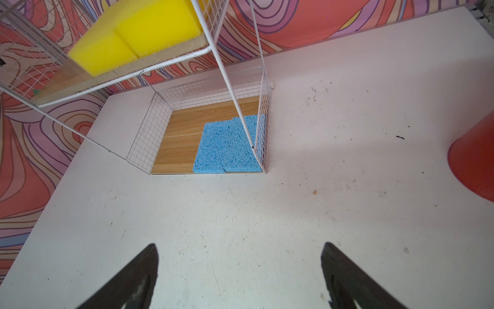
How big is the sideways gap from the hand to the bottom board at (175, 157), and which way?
14.8 cm to the left
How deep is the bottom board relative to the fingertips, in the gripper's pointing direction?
32.3 cm
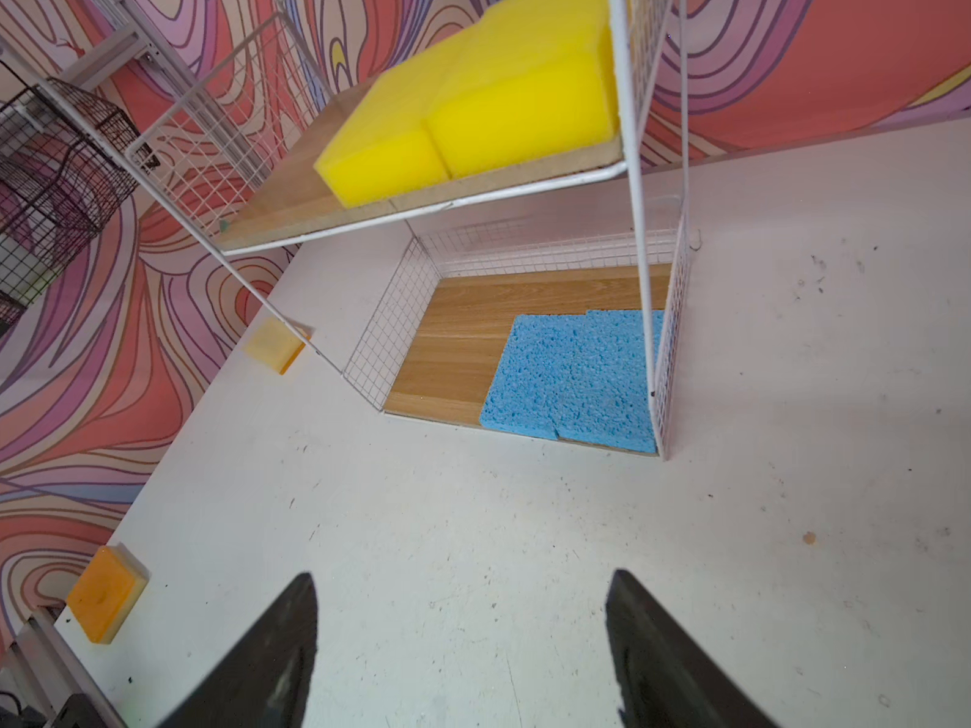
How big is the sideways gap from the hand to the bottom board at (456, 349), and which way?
0.7 cm to the right
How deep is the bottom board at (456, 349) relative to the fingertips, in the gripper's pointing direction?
36.6 cm
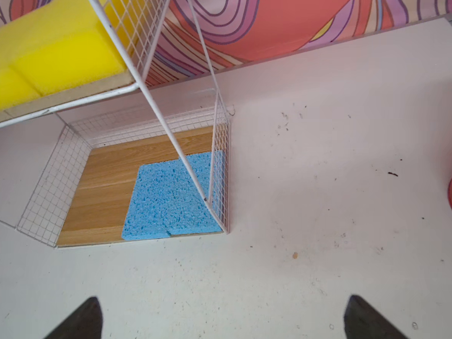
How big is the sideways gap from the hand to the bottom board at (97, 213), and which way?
20.0 cm to the left
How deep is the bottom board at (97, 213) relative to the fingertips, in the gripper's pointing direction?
29.4 cm
